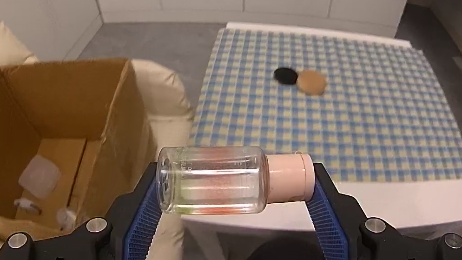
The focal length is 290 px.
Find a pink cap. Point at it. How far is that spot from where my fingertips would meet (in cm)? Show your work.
Where the fingertips would meet: at (233, 171), depth ≈ 13.1 cm
Pink cap: at (291, 171), depth ≈ 10.2 cm
Ahead = object depth − fingertip depth = 10.2 − 13.1 = -2.9 cm
Right of the fingertips ≈ 2.2 cm
Down from the fingertips ≈ -0.7 cm
Distance = √(ahead² + right² + down²) = √((-2.9)² + 2.2² + (-0.7)²) = 3.7 cm
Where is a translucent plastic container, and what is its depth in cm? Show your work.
Location: (234, 180)
Opposite edges: (156, 180), (314, 180)
Apparent size = 314 − 156 = 158 px
Physical size ≈ 5.8 cm
Distance from the camera = focal length × physical size ÷ apparent size = 290 × 5.8 ÷ 158 = 10.6 cm
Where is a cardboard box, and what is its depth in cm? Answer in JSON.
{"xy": [79, 115], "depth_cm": 49.3}
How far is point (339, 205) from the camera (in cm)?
8.5
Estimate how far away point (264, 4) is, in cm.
145.9
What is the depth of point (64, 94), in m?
0.453
